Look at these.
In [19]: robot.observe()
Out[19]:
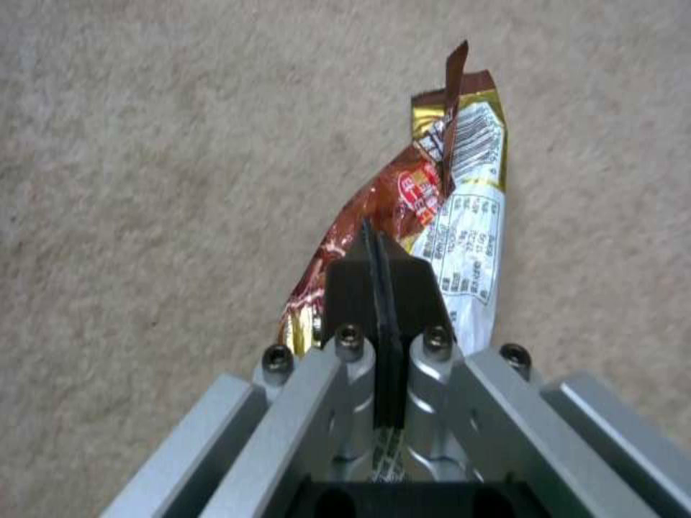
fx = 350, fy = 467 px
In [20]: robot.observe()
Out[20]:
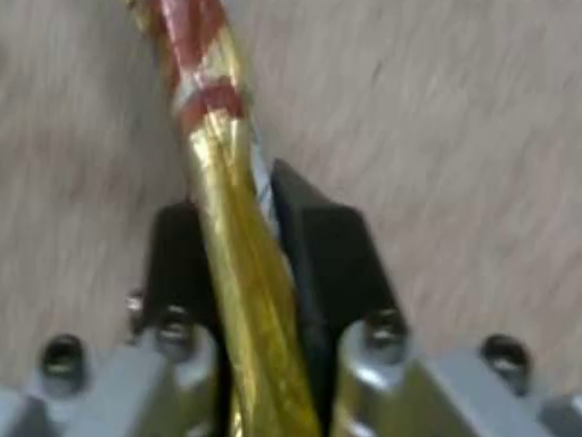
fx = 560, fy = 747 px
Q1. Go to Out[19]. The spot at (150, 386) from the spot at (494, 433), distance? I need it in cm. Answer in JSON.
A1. {"answer_cm": 13.2}

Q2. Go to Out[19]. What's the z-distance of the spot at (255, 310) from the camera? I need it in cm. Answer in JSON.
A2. {"answer_cm": 15.4}

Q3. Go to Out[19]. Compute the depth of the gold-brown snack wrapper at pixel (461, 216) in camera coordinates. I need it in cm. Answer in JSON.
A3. {"answer_cm": 15.1}

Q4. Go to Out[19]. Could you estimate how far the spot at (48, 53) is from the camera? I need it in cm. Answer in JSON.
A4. {"answer_cm": 19.8}

